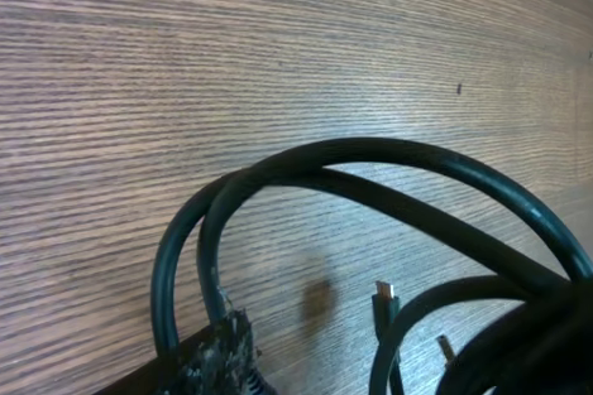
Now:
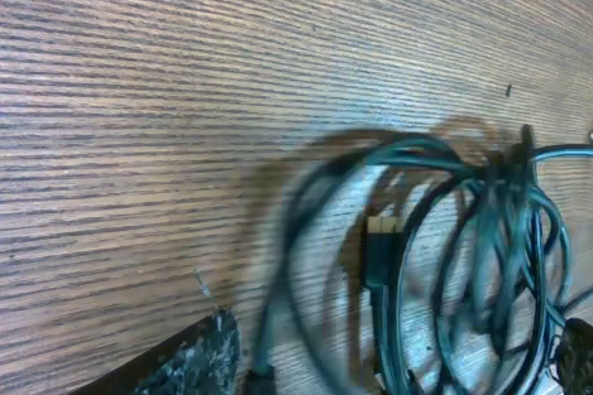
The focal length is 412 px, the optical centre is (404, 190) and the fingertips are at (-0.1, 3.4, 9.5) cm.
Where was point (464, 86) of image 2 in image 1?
[418, 91]
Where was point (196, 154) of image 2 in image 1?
[198, 179]
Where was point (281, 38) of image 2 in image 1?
[254, 76]
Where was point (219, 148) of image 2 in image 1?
[214, 172]
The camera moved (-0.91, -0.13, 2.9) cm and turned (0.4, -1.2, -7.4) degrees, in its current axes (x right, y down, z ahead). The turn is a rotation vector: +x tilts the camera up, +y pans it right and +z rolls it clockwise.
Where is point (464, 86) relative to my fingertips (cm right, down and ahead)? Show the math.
Match in image 1: (418, 91)
Lens distortion: small
With the camera's turn undone = (418, 91) rotated by (-0.4, 1.2, 7.4) degrees = (439, 97)
Parallax in x = 439 - 464 = -25 px
Pixels from centre = 439 - 404 = 35 px
Depth = (focal length * move right - pixels from centre * move ahead) / parallax = (412 * (-0.91) - 35 * 2.9) / (-25) = (-374.92 - 101.5) / (-25) = -476.42 / (-25) = 19.1 cm
Right of the camera = (x - centre x) * depth / focal length = (464 - 404) * 19.1 / 412 = 2.8 cm
Down from the camera = (y - centre y) * depth / focal length = (86 - 190) * 19.1 / 412 = -4.8 cm
Offset = (right, down, depth) - fingertips = (2.8, -4.8, 19.1) - (-0.1, 3.4, 9.5) = (2.9, -8.2, 9.6) cm
If I closed now, would that point be between the fingertips? no
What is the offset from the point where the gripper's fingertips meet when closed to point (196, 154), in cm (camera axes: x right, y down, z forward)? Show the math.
Match in image 1: (198, 179)
Lens distortion: small
With the camera's turn undone = (198, 179) rotated by (-0.4, 1.2, 7.4) degrees = (212, 156)
Parallax in x = 212 - 196 = 16 px
Pixels from centre = 212 - 404 = -192 px
Depth = (focal length * move right - pixels from centre * move ahead) / parallax = (412 * (-0.91) - (-192) * 2.9) / 16 = (-374.92 - (-556.8)) / 16 = 181.88 / 16 = 11.4 cm
Right of the camera = (x - centre x) * depth / focal length = (196 - 404) * 11.4 / 412 = -5.8 cm
Down from the camera = (y - centre y) * depth / focal length = (154 - 190) * 11.4 / 412 = -1.0 cm
Offset = (right, down, depth) - fingertips = (-5.8, -1.0, 11.4) - (-0.1, 3.4, 9.5) = (-5.7, -4.4, 1.9) cm
If I closed now, would that point be between the fingertips? no
